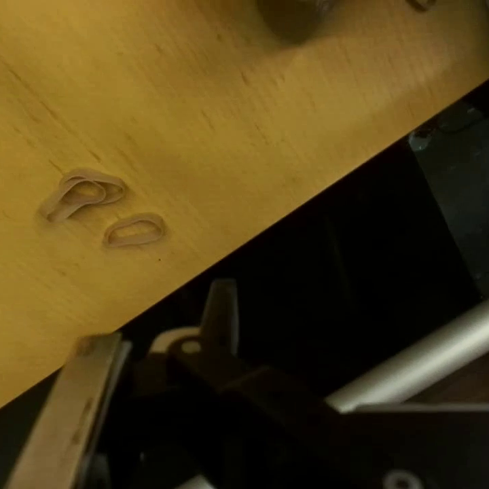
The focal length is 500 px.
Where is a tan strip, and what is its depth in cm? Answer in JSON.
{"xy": [147, 219], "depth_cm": 45.4}
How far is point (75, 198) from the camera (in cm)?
42.4
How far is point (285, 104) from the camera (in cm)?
42.8
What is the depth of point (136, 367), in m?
0.114
